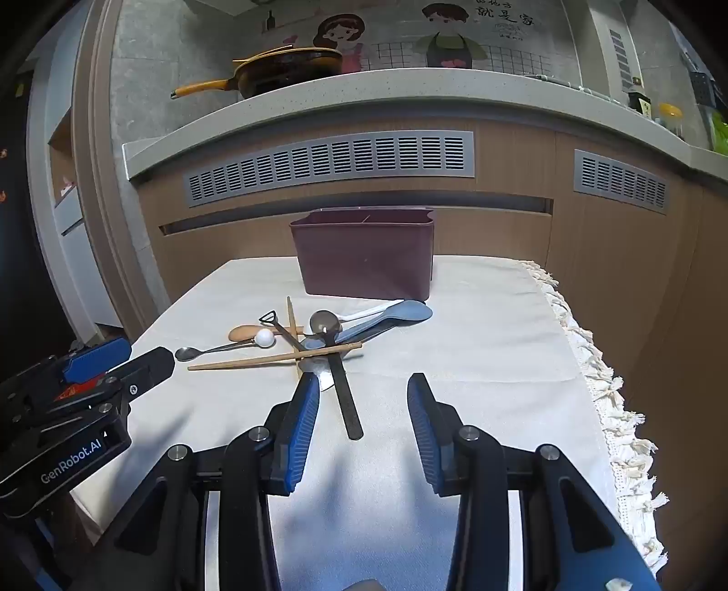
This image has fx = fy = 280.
40 cm: is the maroon utensil holder at pixel <375, 253> wider than that?
[A] Yes
[B] No

B

Compare the depth of the white cloth at pixel <494, 353> and the maroon utensil holder at pixel <375, 253>; which is closer to the camera?
[A] the white cloth
[B] the maroon utensil holder

A

Estimate the camera's range to the wooden chopstick at pixel <254, 362>.
[A] 27.5 cm
[B] 43.4 cm
[C] 108.0 cm
[D] 68.5 cm

A

